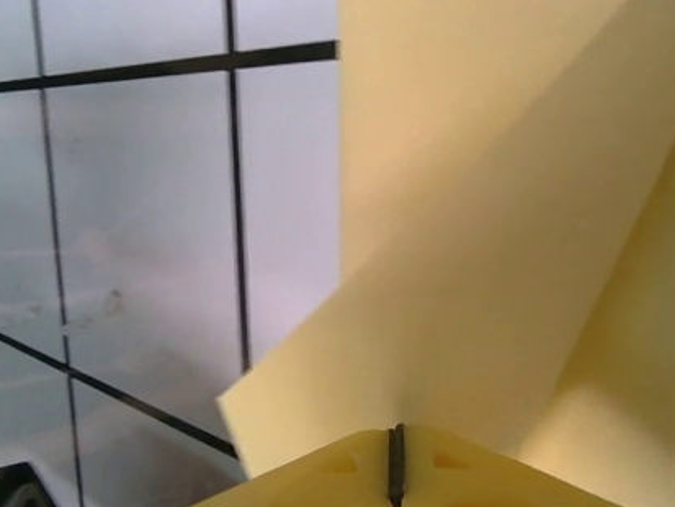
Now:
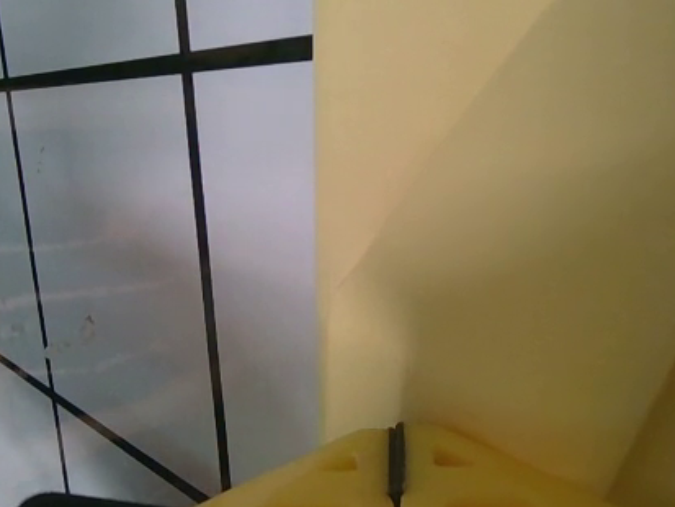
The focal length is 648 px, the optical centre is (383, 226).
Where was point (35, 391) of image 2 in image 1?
[47, 368]
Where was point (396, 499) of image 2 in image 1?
on the gripper
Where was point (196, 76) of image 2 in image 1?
[241, 72]
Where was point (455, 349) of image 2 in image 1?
[465, 286]
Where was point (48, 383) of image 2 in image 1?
[63, 359]
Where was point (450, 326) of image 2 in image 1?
[461, 268]
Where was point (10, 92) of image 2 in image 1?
[44, 89]
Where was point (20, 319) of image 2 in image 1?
[37, 301]
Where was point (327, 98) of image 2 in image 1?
[362, 92]
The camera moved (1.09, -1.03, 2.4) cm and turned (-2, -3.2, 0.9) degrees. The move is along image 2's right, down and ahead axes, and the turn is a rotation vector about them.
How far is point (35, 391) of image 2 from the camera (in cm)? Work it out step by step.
In image 1: (47, 368)
Lens distortion: small
With the camera's turn undone = (47, 368) rotated by (2, 3.2, -0.9) degrees = (96, 346)
Parallax in x = 96 - 35 = 61 px
Pixels from centre = 96 - 383 = -287 px
Depth = (focal length * move right - pixels from centre * move ahead) / parallax = (648 * 1.09 - (-287) * 2.4) / 61 = (706.32 - (-688.8)) / 61 = 1395.12 / 61 = 22.9 cm
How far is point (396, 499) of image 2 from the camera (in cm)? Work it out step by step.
In image 1: it moves with the camera, so can't triangulate
Estimated depth ~ 6.9 cm
